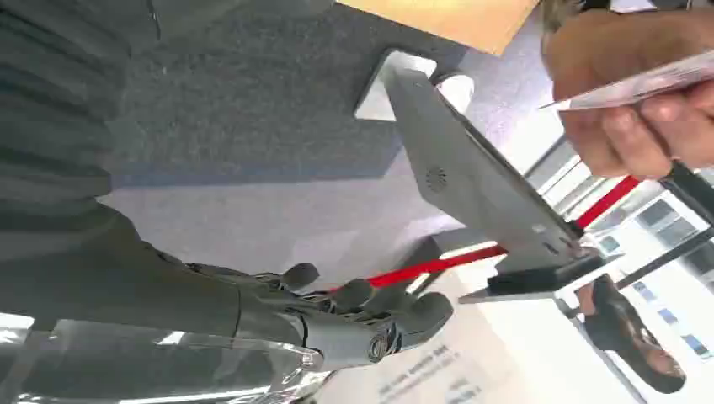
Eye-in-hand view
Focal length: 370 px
Seen from the camera, pixel (597, 257) lies at a depth of 110.2 cm.
From the viewpoint of this photo, pixel (443, 20) is 44.4 cm away.
